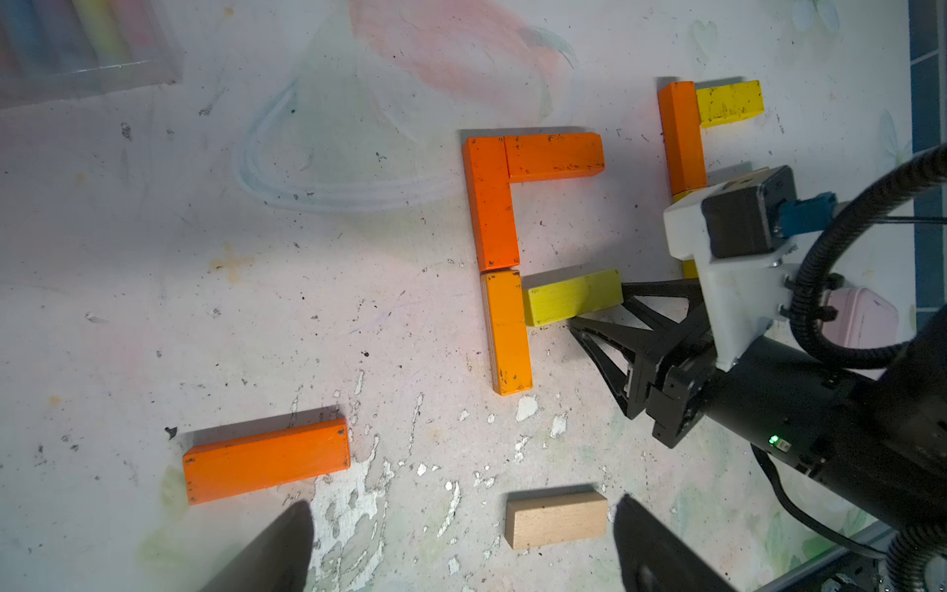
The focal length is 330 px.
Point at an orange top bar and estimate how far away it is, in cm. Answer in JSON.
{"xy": [485, 151], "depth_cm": 24.0}
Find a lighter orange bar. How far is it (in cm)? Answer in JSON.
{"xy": [501, 284], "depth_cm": 24.6}
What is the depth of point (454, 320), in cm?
25.0
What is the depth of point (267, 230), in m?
0.211
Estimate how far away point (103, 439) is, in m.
0.188
